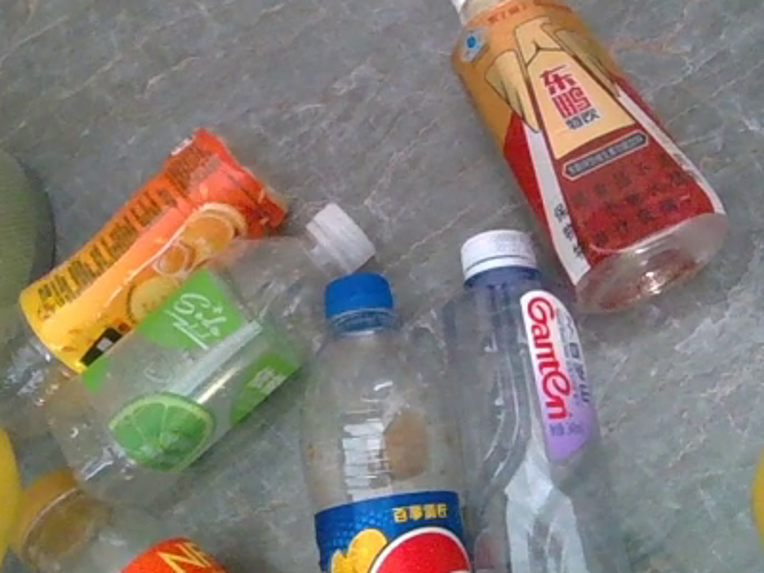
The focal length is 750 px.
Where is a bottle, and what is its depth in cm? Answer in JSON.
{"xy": [382, 455], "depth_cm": 28.1}
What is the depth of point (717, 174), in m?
0.349
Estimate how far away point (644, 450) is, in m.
0.304
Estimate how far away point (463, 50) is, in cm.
35.6
